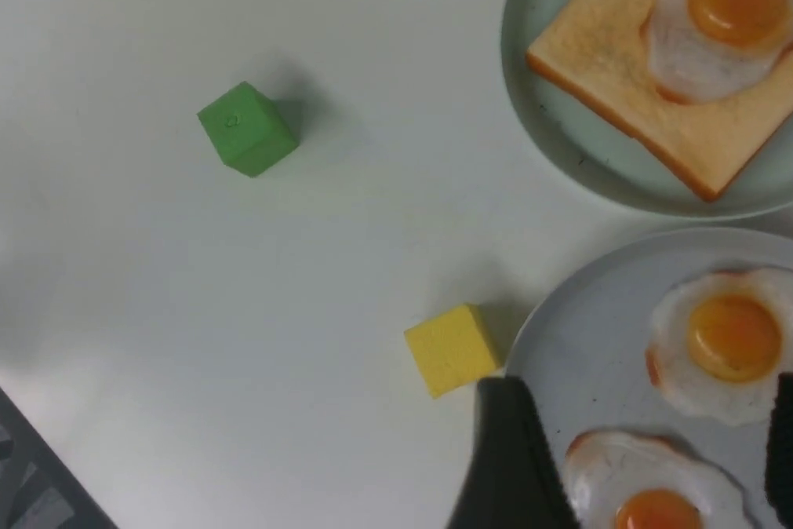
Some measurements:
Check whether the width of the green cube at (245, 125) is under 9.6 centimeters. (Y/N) Y
